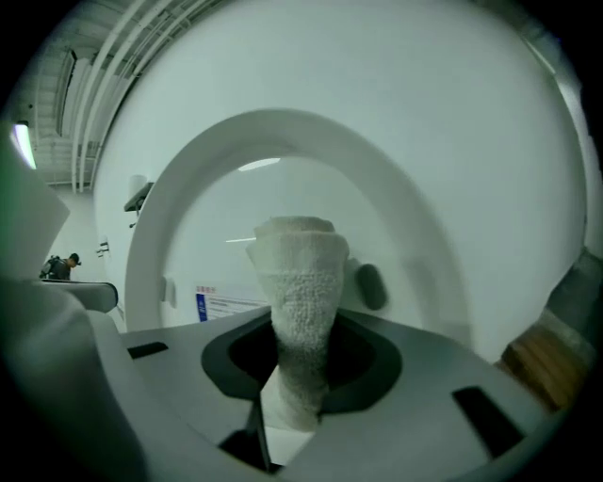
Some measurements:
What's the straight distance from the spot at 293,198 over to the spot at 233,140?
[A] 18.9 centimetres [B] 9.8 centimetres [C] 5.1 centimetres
[B] 9.8 centimetres
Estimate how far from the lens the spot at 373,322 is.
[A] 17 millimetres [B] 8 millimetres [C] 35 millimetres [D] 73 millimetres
[D] 73 millimetres
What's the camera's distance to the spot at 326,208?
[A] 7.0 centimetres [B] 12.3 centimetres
[B] 12.3 centimetres
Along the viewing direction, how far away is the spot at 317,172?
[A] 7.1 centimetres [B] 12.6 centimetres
[B] 12.6 centimetres
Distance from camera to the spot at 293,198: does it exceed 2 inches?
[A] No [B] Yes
[B] Yes
